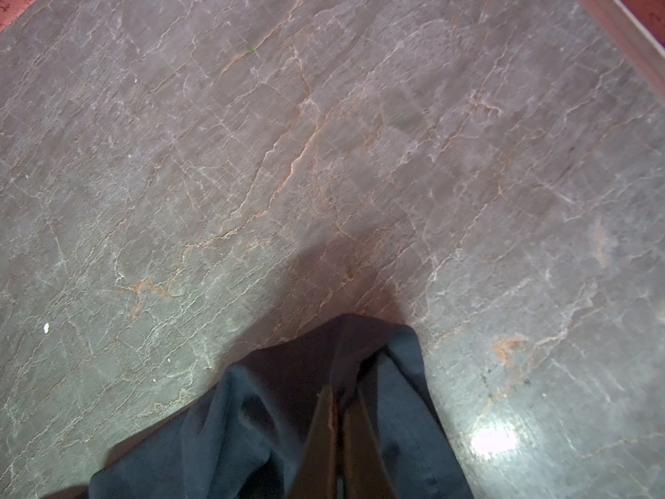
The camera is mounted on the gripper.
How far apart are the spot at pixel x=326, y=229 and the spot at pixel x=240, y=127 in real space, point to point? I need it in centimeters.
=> Roughly 10.2 cm
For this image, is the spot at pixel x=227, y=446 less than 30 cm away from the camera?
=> Yes
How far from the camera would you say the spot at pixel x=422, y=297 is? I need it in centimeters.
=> Roughly 17.7 cm
